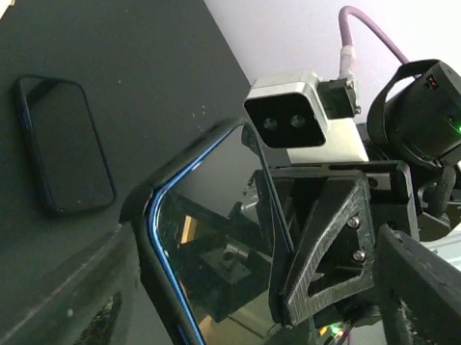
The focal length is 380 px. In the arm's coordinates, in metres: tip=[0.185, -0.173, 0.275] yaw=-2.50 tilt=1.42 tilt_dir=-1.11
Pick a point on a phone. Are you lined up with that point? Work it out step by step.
Phone: pixel (61, 136)
Spot straight below the gripper: (174, 287)
Error right in the image ~ -0.003 m
Error up in the image ~ 0.225 m
Image right, in the arm's axes = (cos(yaw), sin(yaw)) = (cos(-2.50), sin(-2.50)) = (-0.801, -0.598)
Image up, in the arm's axes = (-sin(yaw), cos(yaw)) = (0.598, -0.801)
Move = error right * image right + error up * image up = -0.003 * (-0.801, -0.598) + 0.225 * (0.598, -0.801) = (0.137, -0.178) m
New position = tip + move = (0.185, -0.173) + (0.137, -0.178) = (0.322, -0.351) m
Distance to move = sqrt(0.137**2 + (-0.178)**2) = 0.225 m
Lined up (within 0.02 m)? 0.225 >= 0.02, so no
